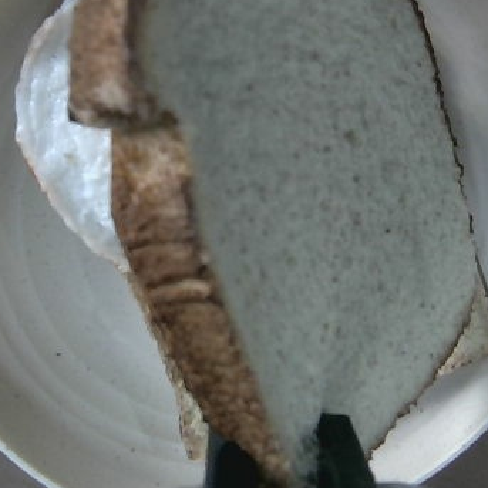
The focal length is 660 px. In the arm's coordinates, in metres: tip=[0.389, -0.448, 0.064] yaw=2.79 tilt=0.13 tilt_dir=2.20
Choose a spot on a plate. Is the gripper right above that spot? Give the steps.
Plate: at (43, 347)
Going straight down, the gripper lands at: (279, 457)
Gap right in the picture ≈ -0.065 m
Gap up in the picture ≈ 0.008 m
Picture right, in the arm's axes = (cos(yaw), sin(yaw)) = (cos(2.79), sin(2.79)) = (-0.939, 0.344)
Picture up, in the arm's axes = (-sin(yaw), cos(yaw)) = (-0.344, -0.939)
Move = gap right · picture right + gap up · picture up = -0.065 · (-0.939, 0.344) + 0.008 · (-0.344, -0.939) = (0.058, -0.030) m
Target = tip + move = (0.389, -0.448) + (0.058, -0.030) = (0.447, -0.478) m
Distance to move = √(0.058² + (-0.030)²) = 0.065 m
Lined up (within 0.02 m)? 0.065 ≥ 0.02, so no
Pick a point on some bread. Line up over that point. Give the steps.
Bread: at (292, 219)
Going straight down, the gripper lands at: (279, 457)
Gap right in the picture ≈ 0.001 m
Gap up in the picture ≈ 0.060 m
Picture right, in the arm's axes = (cos(yaw), sin(yaw)) = (cos(2.79), sin(2.79)) = (-0.939, 0.344)
Picture up, in the arm's axes = (-sin(yaw), cos(yaw)) = (-0.344, -0.939)
Move = gap right · picture right + gap up · picture up = 0.001 · (-0.939, 0.344) + 0.060 · (-0.344, -0.939) = (-0.022, -0.056) m
Target = tip + move = (0.389, -0.448) + (-0.022, -0.056) = (0.367, -0.504) m
Distance to move = √((-0.022)² + (-0.056)²) = 0.060 m
Lined up before moving (within 0.02 m)? 0.060 ≥ 0.02, so no
